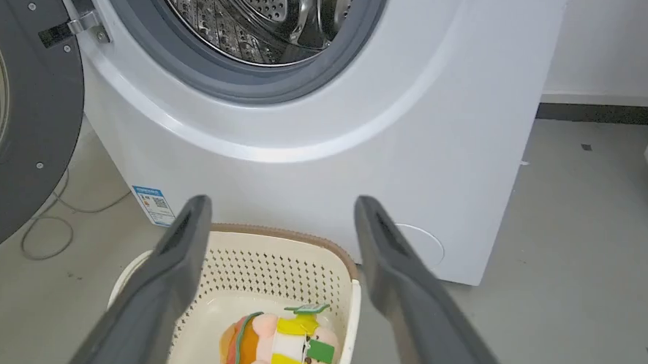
Question: Relative to the camera, is the door at 36,109 farther off than the surface at 78,167? (Y/N)
Answer: N

Question: Relative to the camera, is the surface at 15,226 farther off than the surface at 416,278? (Y/N)
Answer: Y

Question: Relative to the camera, is the surface at 365,66 farther off than the surface at 326,255? (Y/N)
Answer: N

Question: Relative to the camera, is the surface at 189,118 farther off than the surface at 635,213? (Y/N)
Answer: N

Question: distance from the door at 36,109 to the surface at 15,226 in cm?
Answer: 15.8

Question: Between the surface at 78,167 and the surface at 189,118, how far is it in cm?
Answer: 70.3

